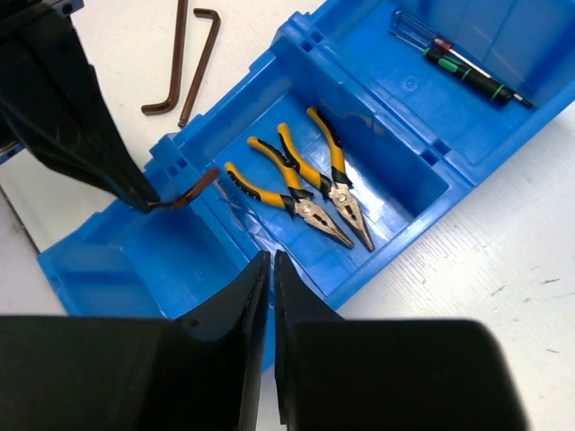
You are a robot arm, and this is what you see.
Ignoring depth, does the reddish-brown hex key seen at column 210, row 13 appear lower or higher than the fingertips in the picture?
Higher.

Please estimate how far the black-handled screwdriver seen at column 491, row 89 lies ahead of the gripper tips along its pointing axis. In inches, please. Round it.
About 9 in.

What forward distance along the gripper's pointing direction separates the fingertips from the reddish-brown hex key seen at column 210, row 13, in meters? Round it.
About 0.40 m.

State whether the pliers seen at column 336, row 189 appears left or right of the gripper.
Right.

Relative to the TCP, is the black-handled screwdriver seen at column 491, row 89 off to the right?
Yes.

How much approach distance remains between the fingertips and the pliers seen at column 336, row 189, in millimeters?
About 170 mm.

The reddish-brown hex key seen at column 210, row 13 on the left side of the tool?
Yes.

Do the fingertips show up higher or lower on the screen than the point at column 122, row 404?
Higher.

